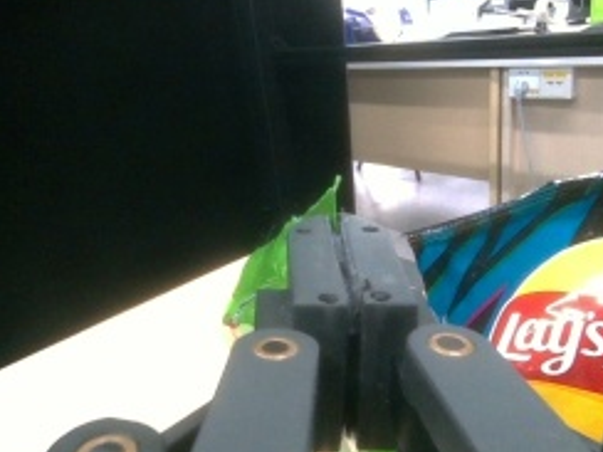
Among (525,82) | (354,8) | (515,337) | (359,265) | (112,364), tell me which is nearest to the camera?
(359,265)

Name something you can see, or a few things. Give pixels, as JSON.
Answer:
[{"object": "green bag", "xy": [268, 270]}]

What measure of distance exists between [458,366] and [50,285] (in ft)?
4.293

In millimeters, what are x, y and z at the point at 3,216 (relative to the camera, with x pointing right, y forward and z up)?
(-636, 1123, 21)

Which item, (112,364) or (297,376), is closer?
(297,376)

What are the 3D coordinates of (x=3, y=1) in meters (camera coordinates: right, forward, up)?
(-0.591, 1.041, 0.446)

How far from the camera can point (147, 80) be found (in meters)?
1.281

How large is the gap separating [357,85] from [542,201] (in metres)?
1.852

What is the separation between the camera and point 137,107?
1.280 m

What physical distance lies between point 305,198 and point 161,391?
112.9 centimetres

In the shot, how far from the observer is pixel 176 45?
1.313 metres

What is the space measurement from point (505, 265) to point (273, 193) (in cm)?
136.0

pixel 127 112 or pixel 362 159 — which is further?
pixel 362 159

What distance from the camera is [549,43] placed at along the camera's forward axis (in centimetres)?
96.3

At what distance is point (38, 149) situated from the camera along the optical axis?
3.761ft

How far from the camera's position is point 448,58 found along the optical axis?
3.610 ft

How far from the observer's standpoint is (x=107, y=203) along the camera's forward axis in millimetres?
1277

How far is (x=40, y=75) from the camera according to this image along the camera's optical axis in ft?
3.669
